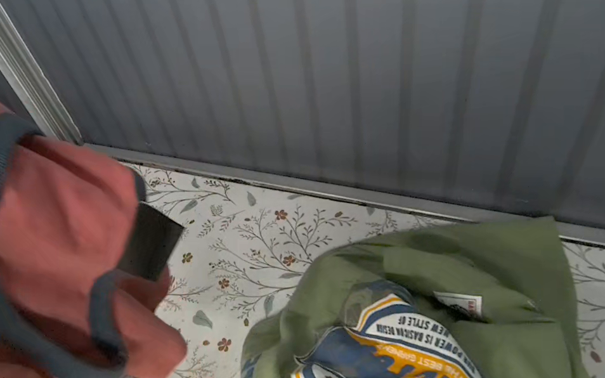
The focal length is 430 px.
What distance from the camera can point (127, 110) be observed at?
72.4cm

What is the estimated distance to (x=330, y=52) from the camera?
0.516 metres

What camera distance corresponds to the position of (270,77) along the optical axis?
56.9 centimetres

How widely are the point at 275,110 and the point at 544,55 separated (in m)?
0.301

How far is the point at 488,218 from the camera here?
581mm

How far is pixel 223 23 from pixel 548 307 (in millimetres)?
458

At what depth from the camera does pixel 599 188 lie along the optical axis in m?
0.530

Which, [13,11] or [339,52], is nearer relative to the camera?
[339,52]

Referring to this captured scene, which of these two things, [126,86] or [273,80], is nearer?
[273,80]

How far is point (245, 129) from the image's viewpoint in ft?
2.150

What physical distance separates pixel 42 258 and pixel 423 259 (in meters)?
0.354

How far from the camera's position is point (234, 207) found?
2.085 ft

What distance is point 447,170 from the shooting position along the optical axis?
1.911 ft

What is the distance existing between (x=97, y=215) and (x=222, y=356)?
1.192 ft

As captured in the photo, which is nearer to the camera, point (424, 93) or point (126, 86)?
point (424, 93)

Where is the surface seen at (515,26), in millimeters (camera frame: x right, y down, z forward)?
(184, -135, 439)

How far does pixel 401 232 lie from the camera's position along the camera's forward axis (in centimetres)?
53.7

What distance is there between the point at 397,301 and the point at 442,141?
0.869 feet

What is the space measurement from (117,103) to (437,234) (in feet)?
1.801

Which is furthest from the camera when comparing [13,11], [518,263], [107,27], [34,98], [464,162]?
[34,98]

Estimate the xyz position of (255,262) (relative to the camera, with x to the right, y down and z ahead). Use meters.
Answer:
(-0.068, 0.093, 0.567)

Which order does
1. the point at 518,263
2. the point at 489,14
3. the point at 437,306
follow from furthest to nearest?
the point at 518,263
the point at 489,14
the point at 437,306

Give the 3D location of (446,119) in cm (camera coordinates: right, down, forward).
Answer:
(15.5, -7.2, 53.1)
